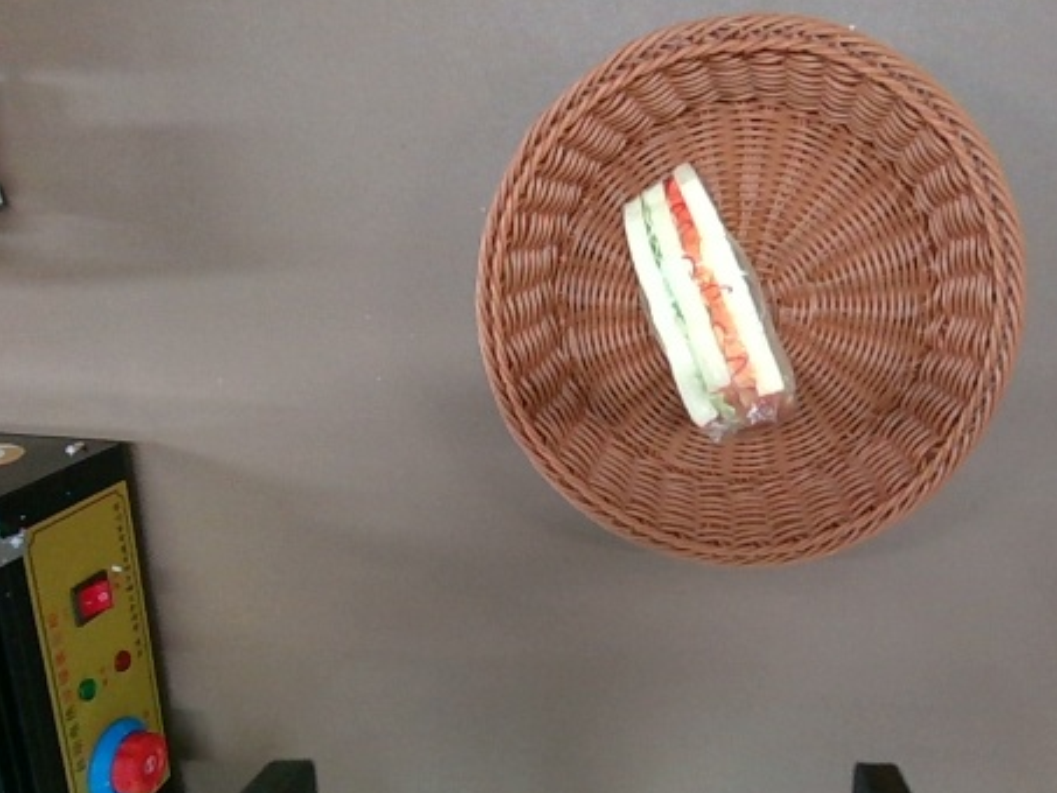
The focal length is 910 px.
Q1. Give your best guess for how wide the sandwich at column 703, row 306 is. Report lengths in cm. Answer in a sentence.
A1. The physical width of the sandwich at column 703, row 306 comes out to 5.4 cm.

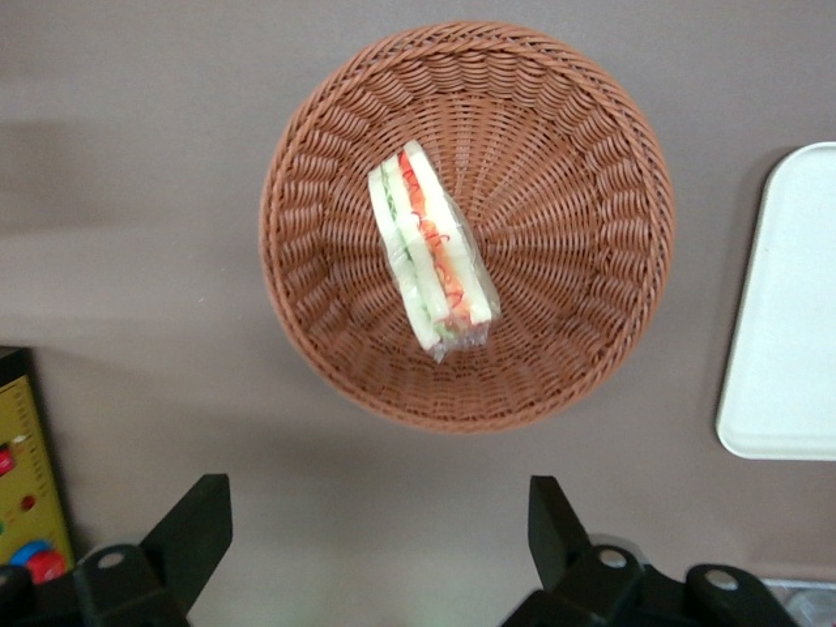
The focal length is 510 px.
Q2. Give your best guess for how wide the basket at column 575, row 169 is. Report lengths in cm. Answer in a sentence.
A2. The physical width of the basket at column 575, row 169 comes out to 28.7 cm.

